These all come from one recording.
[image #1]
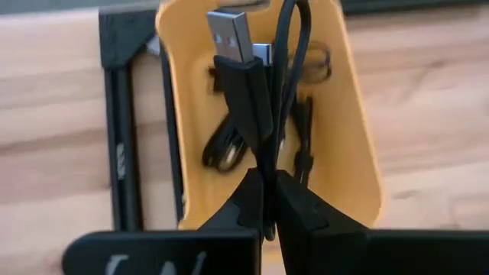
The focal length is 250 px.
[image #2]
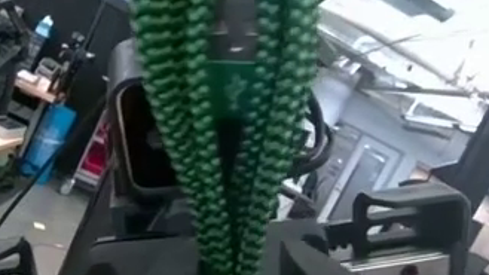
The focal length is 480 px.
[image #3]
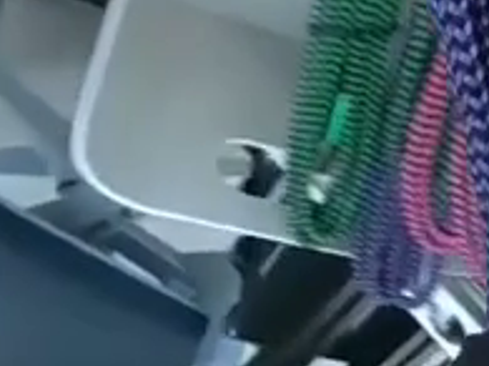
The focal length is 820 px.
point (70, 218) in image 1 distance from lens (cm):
23
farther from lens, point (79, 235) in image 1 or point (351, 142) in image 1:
point (79, 235) in image 1
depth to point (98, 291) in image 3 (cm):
95
